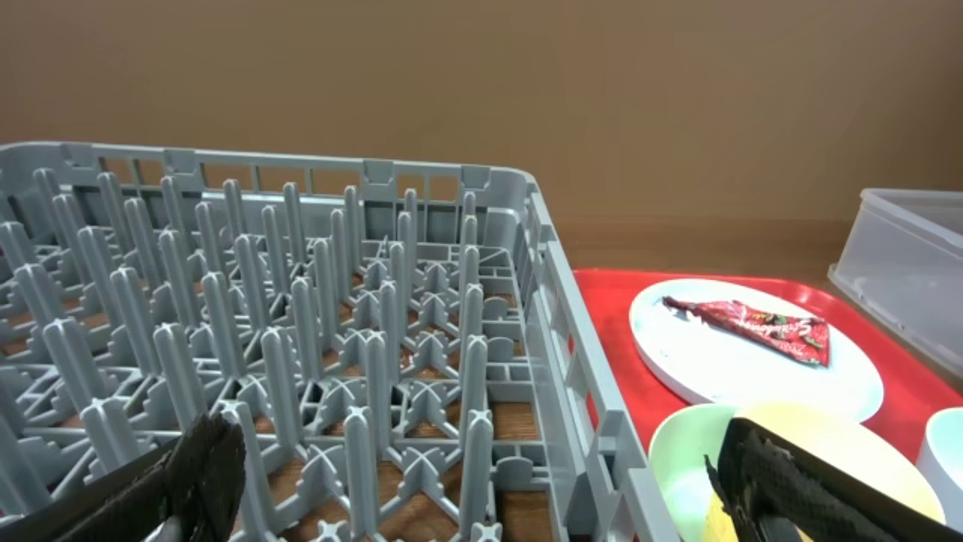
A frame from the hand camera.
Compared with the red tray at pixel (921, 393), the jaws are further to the left in the image.
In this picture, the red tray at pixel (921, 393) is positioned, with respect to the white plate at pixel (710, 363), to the right.
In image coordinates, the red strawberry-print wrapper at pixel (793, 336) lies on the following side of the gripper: right.
